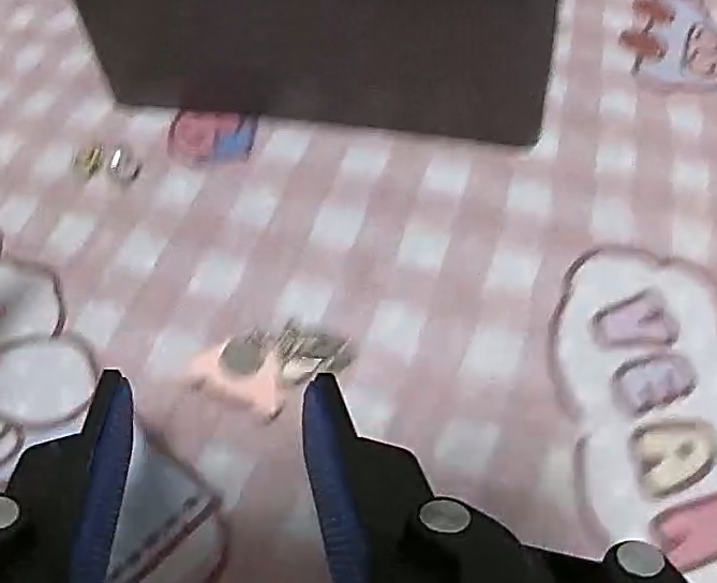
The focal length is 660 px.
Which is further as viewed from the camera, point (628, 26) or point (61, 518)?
point (628, 26)

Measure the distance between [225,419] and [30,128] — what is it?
5.16 inches

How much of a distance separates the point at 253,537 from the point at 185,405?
0.04 m

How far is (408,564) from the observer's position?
0.08 meters

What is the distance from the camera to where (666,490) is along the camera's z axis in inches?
5.16

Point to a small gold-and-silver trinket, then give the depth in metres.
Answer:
(107, 162), 0.191 metres

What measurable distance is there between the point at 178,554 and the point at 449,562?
0.07 m

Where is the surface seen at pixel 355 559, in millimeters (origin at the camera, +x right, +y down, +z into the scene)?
(1, 33, 77)

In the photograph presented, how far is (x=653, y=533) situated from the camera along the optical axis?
0.13 metres

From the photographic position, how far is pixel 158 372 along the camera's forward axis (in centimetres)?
15.1

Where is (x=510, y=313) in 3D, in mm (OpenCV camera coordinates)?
(37, 6, 157)

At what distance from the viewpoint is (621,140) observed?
0.610ft

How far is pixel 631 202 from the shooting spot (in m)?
0.17

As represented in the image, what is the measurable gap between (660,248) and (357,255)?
8.2cm

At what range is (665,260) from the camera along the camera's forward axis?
6.40 inches

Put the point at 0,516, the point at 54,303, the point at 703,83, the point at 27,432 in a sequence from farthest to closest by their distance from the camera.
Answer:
the point at 703,83 → the point at 54,303 → the point at 27,432 → the point at 0,516

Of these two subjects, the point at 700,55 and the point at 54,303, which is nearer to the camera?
the point at 54,303

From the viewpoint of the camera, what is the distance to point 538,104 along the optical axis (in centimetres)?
17.4
